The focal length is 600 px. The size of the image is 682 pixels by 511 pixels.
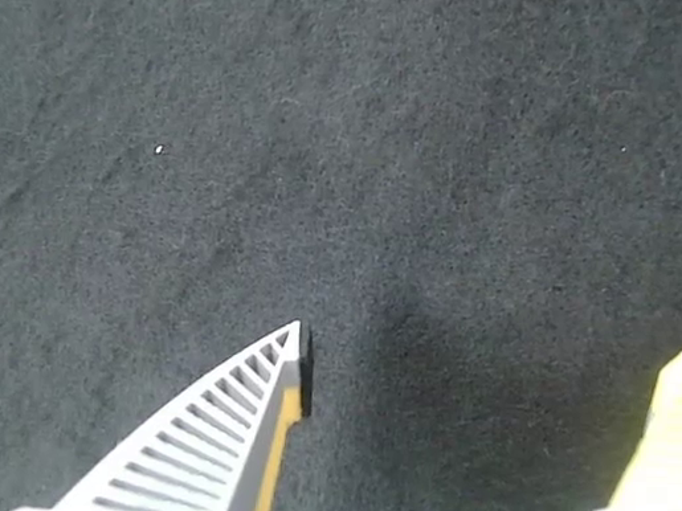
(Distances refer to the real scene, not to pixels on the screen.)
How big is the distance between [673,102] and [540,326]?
0.188ft

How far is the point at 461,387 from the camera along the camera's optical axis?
0.138 metres

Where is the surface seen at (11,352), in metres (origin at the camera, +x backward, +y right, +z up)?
(-0.169, -0.092, -0.027)

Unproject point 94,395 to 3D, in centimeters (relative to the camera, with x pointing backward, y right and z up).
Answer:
(-16.2, -6.6, -3.7)

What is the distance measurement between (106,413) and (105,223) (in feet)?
0.168

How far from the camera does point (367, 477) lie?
5.57 inches

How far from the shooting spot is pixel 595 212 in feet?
0.443

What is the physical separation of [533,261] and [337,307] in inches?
1.85

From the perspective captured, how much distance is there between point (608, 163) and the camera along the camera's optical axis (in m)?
0.135

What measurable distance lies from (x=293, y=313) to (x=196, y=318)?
27 mm

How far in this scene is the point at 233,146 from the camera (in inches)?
6.28

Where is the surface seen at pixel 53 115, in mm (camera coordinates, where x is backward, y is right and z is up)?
(-175, -84, 41)

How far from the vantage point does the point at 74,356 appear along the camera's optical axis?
164 millimetres

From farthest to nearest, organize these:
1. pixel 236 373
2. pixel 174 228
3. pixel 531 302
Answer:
1. pixel 174 228
2. pixel 531 302
3. pixel 236 373

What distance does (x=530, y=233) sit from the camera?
0.138 meters

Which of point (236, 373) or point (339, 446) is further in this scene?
point (339, 446)

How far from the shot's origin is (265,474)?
99 millimetres

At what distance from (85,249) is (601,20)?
0.144 meters

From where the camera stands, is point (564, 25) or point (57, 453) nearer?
point (564, 25)

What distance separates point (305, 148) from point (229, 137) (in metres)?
0.022

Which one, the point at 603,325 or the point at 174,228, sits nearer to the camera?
the point at 603,325

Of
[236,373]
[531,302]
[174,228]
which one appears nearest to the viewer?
[236,373]

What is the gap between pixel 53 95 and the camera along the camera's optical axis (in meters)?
0.175
